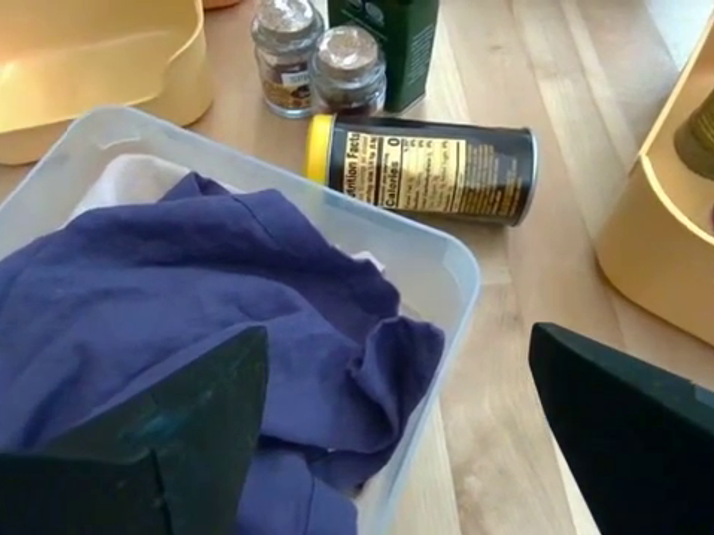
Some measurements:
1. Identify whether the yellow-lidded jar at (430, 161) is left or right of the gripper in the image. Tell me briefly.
Looks like right.
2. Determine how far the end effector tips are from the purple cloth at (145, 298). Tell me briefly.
Estimated at 103 mm.
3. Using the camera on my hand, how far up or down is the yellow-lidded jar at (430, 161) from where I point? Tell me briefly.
Nudge it 23 mm up.
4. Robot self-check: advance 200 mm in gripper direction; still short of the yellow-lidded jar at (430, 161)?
Nope.
